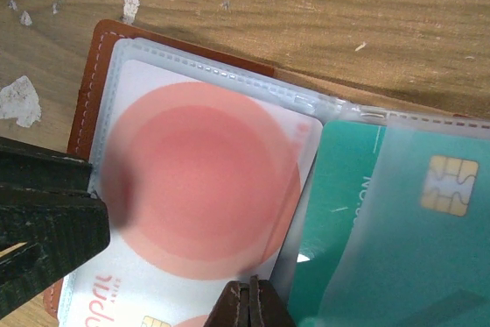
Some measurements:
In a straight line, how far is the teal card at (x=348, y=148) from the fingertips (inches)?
2.0 inches
